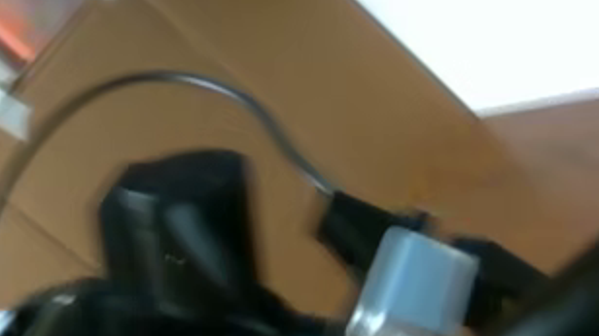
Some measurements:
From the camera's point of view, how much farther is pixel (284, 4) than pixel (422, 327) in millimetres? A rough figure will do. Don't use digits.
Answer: eight hundred fifty-three millimetres
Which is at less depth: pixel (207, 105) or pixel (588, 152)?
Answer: pixel (588, 152)
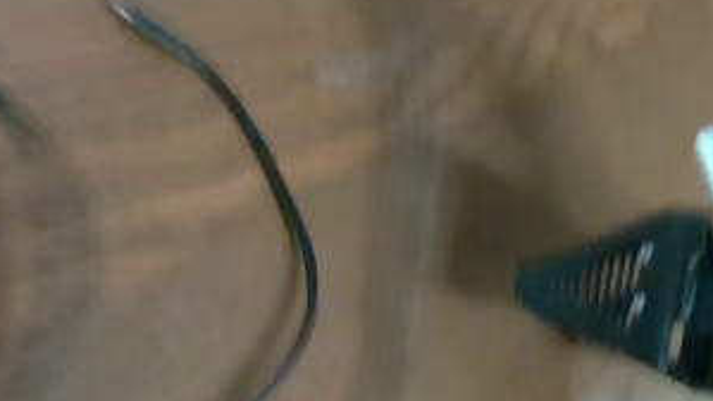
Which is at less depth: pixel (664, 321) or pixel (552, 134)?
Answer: pixel (664, 321)
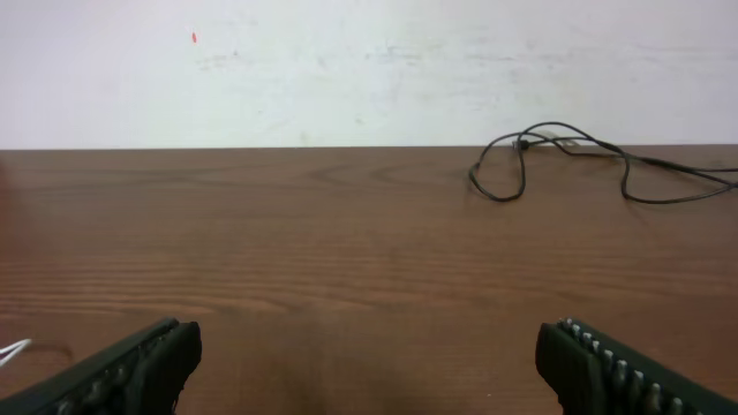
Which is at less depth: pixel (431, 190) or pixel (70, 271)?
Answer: pixel (70, 271)
